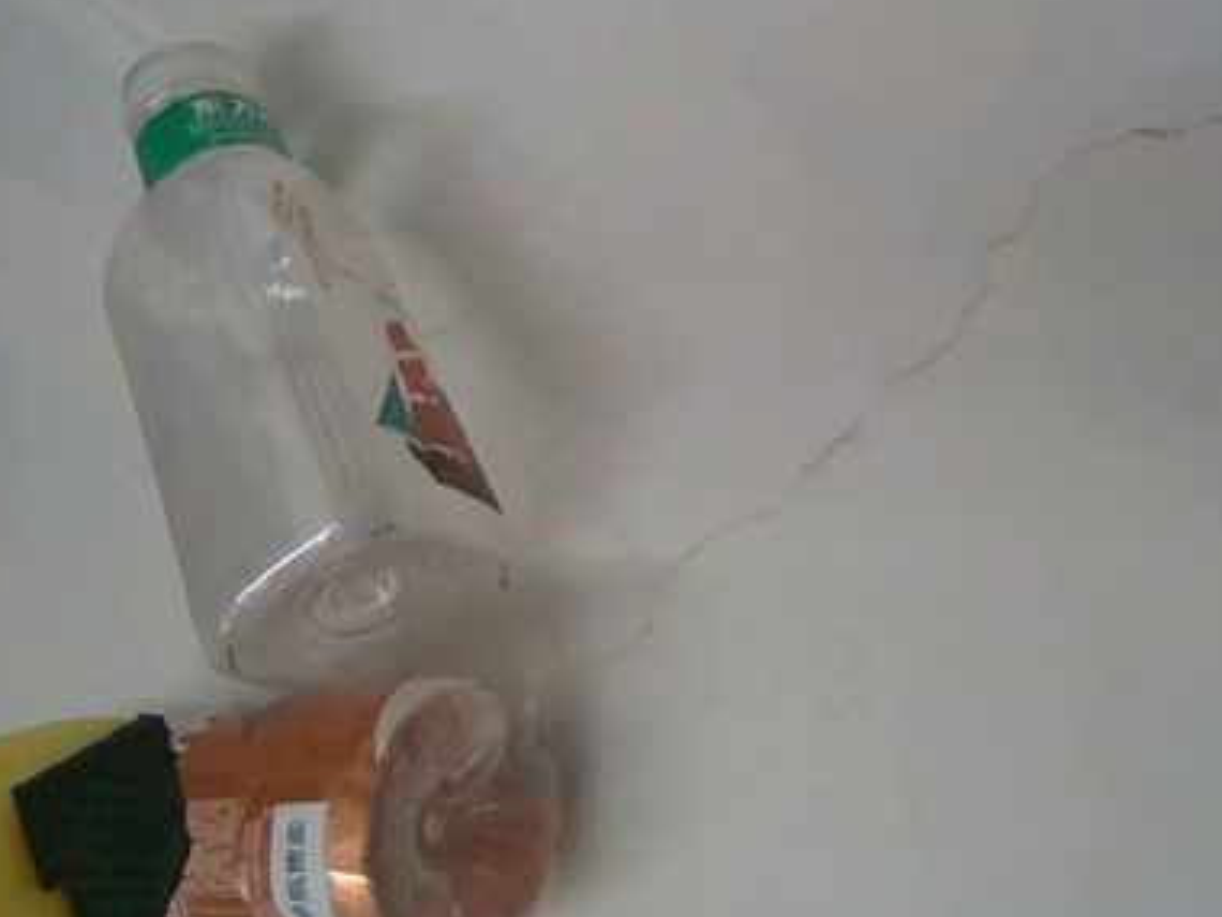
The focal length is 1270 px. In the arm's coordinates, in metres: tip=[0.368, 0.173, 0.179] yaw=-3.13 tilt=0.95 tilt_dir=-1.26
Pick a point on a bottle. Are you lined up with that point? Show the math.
Bottle: pixel (336, 519)
Where the gripper would land if lowered straight down: (1129, 857)
Offset right in the image ≈ -0.142 m
Offset up in the image ≈ 0.062 m
Image right, in the arm's axes = (cos(yaw), sin(yaw)) = (cos(-3.13), sin(-3.13)) = (-1.000, -0.012)
Image up, in the arm's axes = (-sin(yaw), cos(yaw)) = (0.012, -1.000)
Move = offset right × image right + offset up × image up = -0.142 × (-1.000, -0.012) + 0.062 × (0.012, -1.000) = (0.143, -0.060) m
Target = tip + move = (0.368, 0.173) + (0.143, -0.060) = (0.511, 0.113) m
Distance to move = √(0.143² + (-0.060)²) = 0.155 m
Lined up (within 0.02 m)? 0.155 ≥ 0.02, so no
